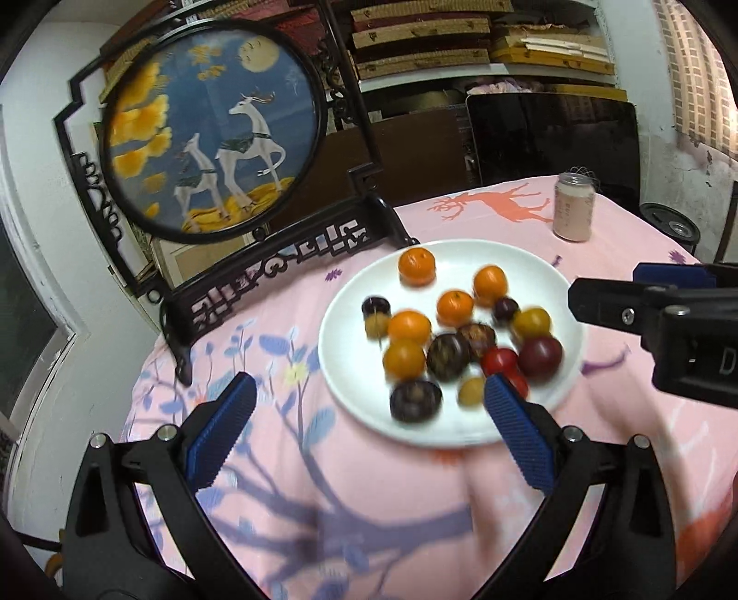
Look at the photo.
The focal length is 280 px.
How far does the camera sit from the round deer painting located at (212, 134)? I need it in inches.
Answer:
It's about 10.6 inches away.
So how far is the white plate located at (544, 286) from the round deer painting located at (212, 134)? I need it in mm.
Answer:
The distance is about 423 millimeters.
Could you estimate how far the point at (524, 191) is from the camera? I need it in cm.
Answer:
Around 48.7 centimeters.
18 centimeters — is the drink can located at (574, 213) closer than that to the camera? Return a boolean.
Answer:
false
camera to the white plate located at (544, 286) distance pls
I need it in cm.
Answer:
It's roughly 26.1 centimeters from the lens.
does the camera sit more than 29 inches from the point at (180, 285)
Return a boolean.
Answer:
false
